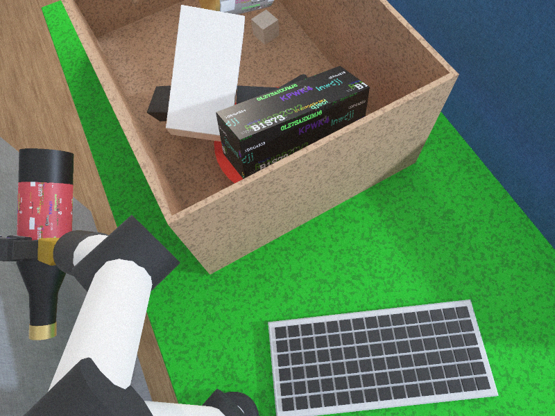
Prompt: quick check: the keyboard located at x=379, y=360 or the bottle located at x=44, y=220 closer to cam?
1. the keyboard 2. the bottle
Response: 2

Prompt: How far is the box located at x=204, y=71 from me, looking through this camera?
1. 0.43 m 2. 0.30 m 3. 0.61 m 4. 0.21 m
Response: 3

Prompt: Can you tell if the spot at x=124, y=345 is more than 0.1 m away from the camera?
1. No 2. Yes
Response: 2

